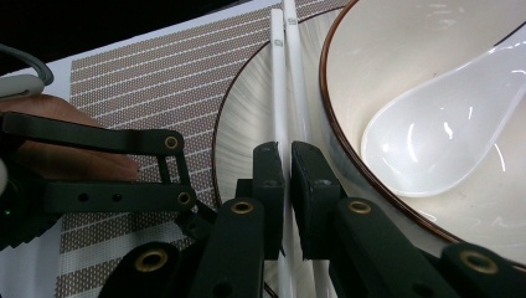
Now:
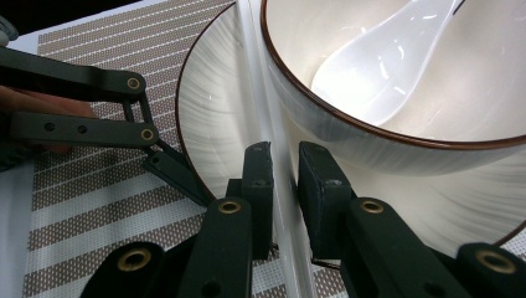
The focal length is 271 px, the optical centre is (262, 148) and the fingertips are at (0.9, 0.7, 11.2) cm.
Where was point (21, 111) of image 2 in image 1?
[56, 181]
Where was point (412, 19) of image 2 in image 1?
[487, 72]
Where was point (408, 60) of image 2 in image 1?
[477, 121]
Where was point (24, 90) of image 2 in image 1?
[58, 147]
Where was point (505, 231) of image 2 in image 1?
out of view
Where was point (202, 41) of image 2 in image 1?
[240, 81]
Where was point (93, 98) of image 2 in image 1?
[130, 153]
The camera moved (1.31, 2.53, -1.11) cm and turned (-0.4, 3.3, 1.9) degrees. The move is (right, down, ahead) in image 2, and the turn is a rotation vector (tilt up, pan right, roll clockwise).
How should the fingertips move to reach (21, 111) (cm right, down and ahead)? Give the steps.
In image 1: (56, 181)
Lens distortion: small
With the camera's turn undone = (56, 181) rotated by (0.4, -3.3, -1.9) degrees = (32, 188)
Parallax in y = 188 - 111 = 77 px
Pixels from centre = 188 - 148 = 40 px
Depth = (focal length * move down - pixels from centre * move ahead) / parallax = (271 * 2.53 - 40 * (-1.11)) / 77 = (685.63 - (-44.4)) / 77 = 730.03 / 77 = 9.5 cm
Right of the camera = (x - centre x) * depth / focal length = (21 - 262) * 9.5 / 271 = -8.4 cm
Down from the camera = (y - centre y) * depth / focal length = (111 - 148) * 9.5 / 271 = -1.3 cm
Offset = (right, down, depth) - fingertips = (-8.4, -1.3, 9.5) - (0.9, 0.7, 11.2) = (-9.3, -2.0, -1.7) cm
If I closed now, would that point be between the fingertips? no
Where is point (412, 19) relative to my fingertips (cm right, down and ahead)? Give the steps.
In image 1: (487, 72)
Lens distortion: small
With the camera's turn undone = (487, 72) rotated by (0.4, -3.3, -1.9) degrees = (460, 66)
Parallax in x = 460 - 412 = 48 px
Pixels from centre = 460 - 262 = 198 px
Depth = (focal length * move right - pixels from centre * move ahead) / parallax = (271 * 1.31 - 198 * (-1.11)) / 48 = (355.01 - (-219.78)) / 48 = 574.79 / 48 = 12.0 cm
Right of the camera = (x - centre x) * depth / focal length = (412 - 262) * 12.0 / 271 = 6.6 cm
Down from the camera = (y - centre y) * depth / focal length = (19 - 148) * 12.0 / 271 = -5.7 cm
Offset = (right, down, depth) - fingertips = (6.6, -5.7, 12.0) - (0.9, 0.7, 11.2) = (5.7, -6.4, 0.8) cm
If I closed now, would that point be between the fingertips? no
